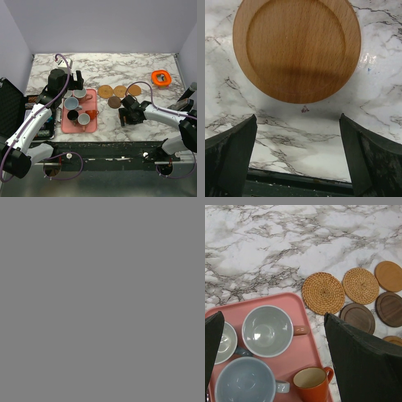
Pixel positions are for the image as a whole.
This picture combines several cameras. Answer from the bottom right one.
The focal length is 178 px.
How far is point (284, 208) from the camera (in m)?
0.492
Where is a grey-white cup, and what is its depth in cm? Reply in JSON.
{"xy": [227, 343], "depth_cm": 30.2}
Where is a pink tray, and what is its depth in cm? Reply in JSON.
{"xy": [289, 303], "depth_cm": 40.4}
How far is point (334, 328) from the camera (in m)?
0.125
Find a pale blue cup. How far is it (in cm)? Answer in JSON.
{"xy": [245, 381], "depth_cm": 30.2}
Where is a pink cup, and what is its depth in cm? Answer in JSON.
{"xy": [267, 330], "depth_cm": 33.4}
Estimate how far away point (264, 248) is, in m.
0.441
